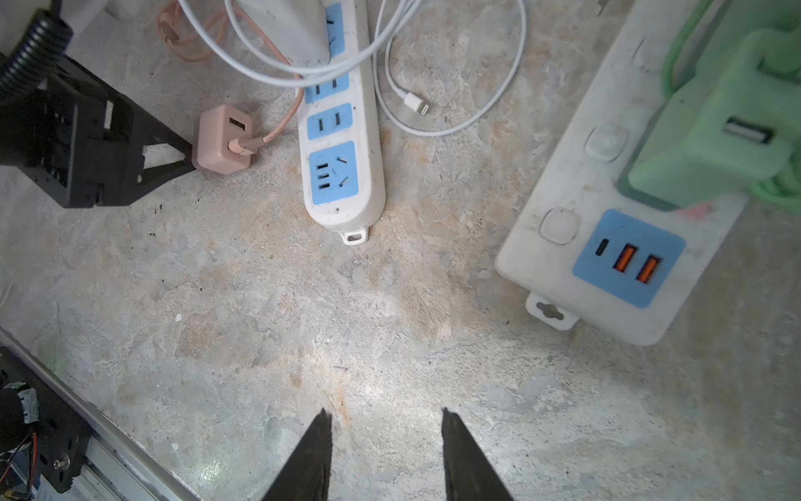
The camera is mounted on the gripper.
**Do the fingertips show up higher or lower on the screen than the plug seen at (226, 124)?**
Lower.

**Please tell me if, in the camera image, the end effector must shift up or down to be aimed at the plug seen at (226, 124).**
up

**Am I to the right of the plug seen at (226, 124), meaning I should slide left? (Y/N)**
Y.

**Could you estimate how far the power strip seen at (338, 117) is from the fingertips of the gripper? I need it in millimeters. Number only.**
174

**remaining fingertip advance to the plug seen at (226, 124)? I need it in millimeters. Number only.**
186

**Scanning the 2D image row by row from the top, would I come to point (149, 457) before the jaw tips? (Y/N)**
N.

